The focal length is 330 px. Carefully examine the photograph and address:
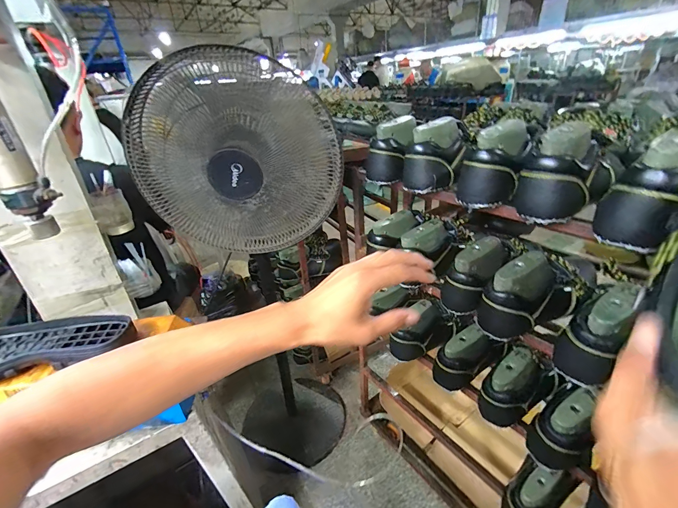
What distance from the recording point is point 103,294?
75.3cm

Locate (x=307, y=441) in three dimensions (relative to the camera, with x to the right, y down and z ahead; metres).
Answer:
(-0.110, 0.654, 1.145)

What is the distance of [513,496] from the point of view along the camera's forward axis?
0.641 metres

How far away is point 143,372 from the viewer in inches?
11.48

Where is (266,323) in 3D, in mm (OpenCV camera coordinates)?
(-73, 69, 328)

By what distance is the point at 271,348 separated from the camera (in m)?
0.326

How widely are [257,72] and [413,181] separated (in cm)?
39.1

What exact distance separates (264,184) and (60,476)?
57.9cm

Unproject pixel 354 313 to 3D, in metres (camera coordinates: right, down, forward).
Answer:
(0.016, 0.060, 0.329)

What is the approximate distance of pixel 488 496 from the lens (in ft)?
3.058

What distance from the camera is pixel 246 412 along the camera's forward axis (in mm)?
1307

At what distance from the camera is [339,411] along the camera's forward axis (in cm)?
125.4

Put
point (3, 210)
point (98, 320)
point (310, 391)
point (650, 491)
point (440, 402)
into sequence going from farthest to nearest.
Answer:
point (310, 391) > point (440, 402) > point (3, 210) > point (98, 320) > point (650, 491)

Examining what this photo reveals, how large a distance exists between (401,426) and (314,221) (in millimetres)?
789

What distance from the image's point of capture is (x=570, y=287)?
1.862 ft

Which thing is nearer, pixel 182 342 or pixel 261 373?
pixel 182 342

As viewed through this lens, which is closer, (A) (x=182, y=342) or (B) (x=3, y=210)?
(A) (x=182, y=342)

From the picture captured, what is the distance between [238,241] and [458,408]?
910 millimetres

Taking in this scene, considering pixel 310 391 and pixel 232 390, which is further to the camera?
pixel 232 390

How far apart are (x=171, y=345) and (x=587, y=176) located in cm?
55.2

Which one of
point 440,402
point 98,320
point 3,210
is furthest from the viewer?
point 440,402

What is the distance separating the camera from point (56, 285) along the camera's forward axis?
69.8 centimetres

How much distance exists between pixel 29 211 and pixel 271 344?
373mm
